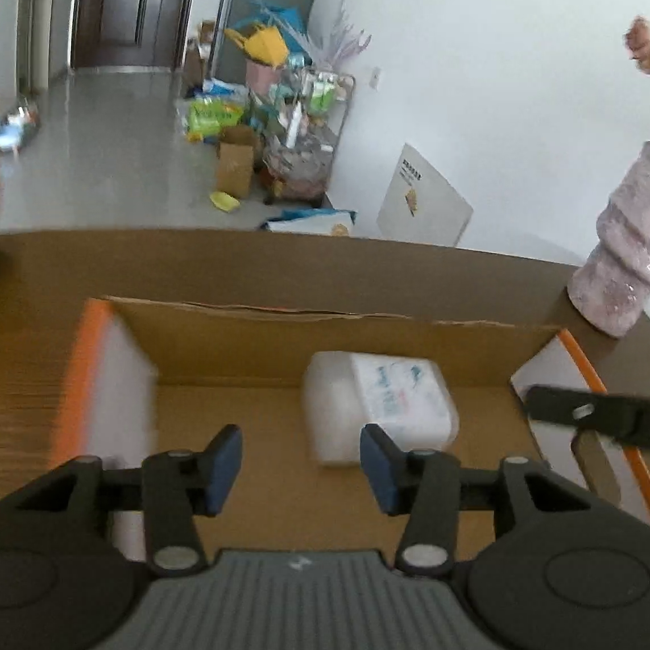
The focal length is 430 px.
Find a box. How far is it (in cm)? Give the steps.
Location: (236, 147)
Edges: (217, 157), (253, 164)
Size in pixels = sqrt((253 - 217)^2 + (164 - 157)^2) = 37 px
Actual size: about 16.3 cm
Depth = focal length * actual size / size in pixels = 430 * 16.3 / 37 = 189.4 cm
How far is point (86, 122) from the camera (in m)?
2.375
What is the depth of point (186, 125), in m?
2.283
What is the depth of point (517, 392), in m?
0.324
